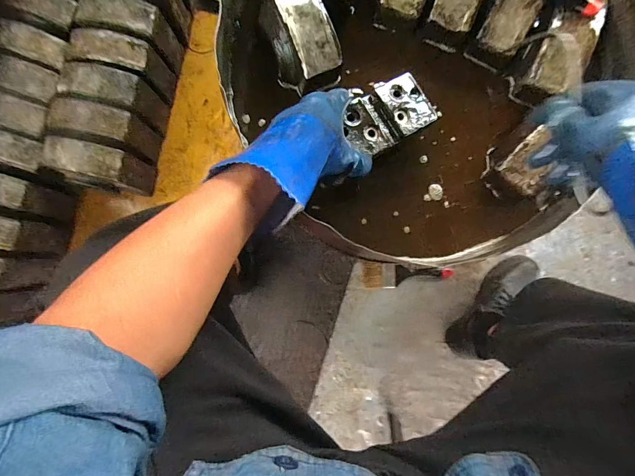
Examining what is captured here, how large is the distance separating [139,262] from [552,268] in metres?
0.959

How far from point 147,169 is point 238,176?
0.610 meters

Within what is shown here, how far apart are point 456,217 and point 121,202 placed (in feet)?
2.606

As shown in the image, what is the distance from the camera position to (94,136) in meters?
0.674

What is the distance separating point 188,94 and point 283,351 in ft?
2.235

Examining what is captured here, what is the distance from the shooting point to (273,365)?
31.92 inches

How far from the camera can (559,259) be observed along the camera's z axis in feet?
2.827

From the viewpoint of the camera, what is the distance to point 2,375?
17.7 centimetres

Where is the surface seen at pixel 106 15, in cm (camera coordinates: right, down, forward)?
(-41.9, -44.2, 68.3)

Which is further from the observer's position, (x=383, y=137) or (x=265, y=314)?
(x=265, y=314)

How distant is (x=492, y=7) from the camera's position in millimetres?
476

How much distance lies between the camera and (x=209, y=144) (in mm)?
870

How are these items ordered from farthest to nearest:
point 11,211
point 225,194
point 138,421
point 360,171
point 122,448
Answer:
point 11,211
point 360,171
point 225,194
point 138,421
point 122,448

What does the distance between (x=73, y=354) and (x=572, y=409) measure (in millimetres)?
483

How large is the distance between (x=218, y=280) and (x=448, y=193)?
0.428 meters

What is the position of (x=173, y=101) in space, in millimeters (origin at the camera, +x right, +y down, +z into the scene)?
(-363, -343, 865)

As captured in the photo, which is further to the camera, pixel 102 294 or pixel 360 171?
pixel 360 171

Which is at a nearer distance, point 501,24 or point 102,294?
point 102,294

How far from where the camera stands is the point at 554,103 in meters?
0.331

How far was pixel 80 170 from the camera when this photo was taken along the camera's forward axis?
25.87 inches

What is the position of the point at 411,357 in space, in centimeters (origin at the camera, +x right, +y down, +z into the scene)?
(22.3, 28.4, 81.6)

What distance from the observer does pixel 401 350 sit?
32.05 inches

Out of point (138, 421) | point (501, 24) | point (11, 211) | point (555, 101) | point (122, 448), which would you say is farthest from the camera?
point (11, 211)
